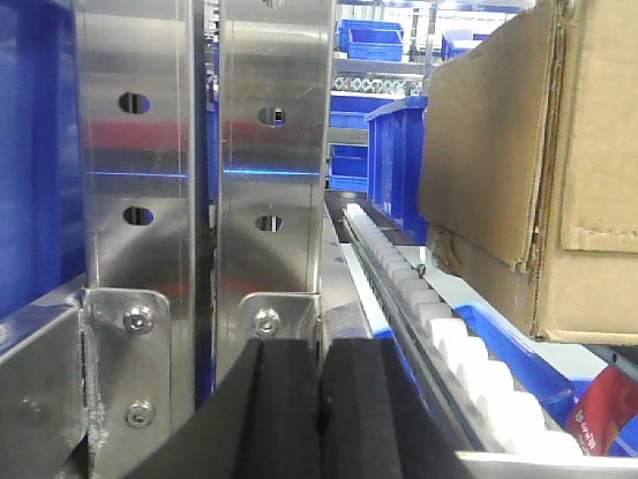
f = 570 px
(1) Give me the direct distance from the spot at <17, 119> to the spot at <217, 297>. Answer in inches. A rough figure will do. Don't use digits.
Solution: five inches
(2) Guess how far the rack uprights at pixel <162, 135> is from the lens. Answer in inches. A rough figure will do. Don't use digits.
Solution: nine inches
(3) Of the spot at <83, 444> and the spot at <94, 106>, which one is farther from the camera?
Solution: the spot at <83, 444>
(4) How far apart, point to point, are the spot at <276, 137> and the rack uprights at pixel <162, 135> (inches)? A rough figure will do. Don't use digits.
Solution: two inches
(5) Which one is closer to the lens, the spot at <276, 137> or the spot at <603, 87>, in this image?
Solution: the spot at <276, 137>
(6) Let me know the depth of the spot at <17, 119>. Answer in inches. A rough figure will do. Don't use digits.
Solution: eleven inches
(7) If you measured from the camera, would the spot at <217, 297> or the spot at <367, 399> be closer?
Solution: the spot at <367, 399>
